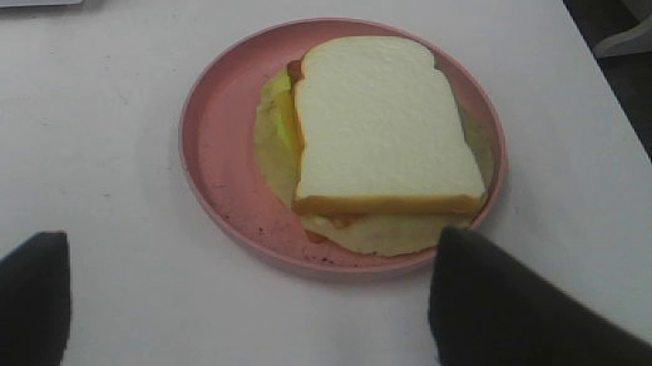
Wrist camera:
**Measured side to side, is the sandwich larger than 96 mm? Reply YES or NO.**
YES

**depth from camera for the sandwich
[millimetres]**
369 mm

